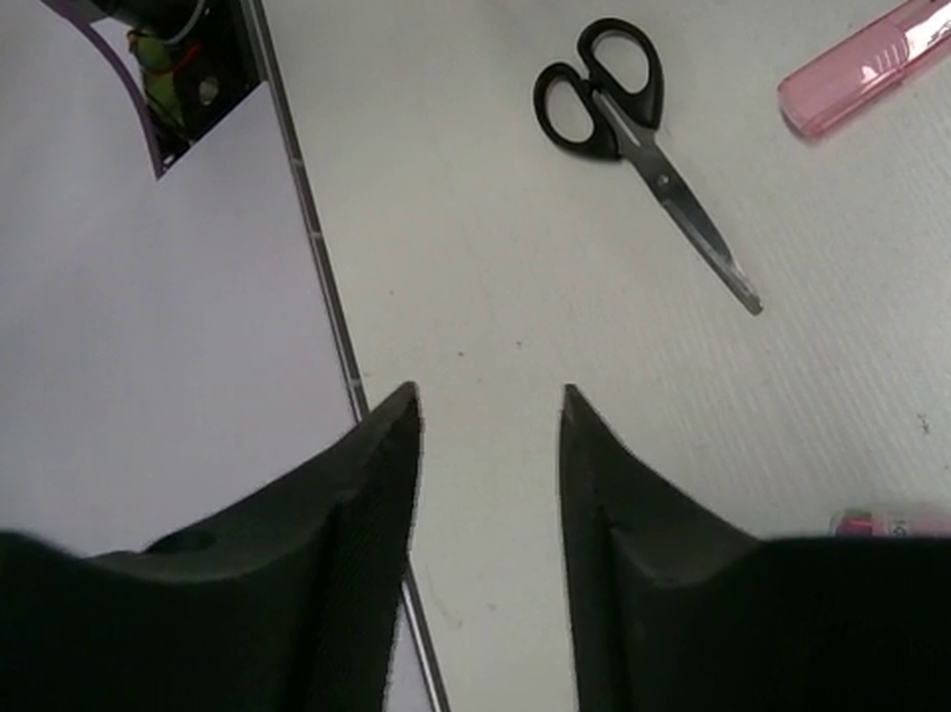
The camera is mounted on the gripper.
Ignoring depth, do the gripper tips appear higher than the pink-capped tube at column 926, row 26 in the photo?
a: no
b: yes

a

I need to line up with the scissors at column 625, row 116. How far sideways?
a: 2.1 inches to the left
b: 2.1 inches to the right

b

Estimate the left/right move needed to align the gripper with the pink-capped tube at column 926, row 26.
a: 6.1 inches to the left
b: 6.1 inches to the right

b

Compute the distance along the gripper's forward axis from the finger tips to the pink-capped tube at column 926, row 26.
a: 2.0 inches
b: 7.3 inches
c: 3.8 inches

b

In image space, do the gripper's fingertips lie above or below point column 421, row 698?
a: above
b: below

a

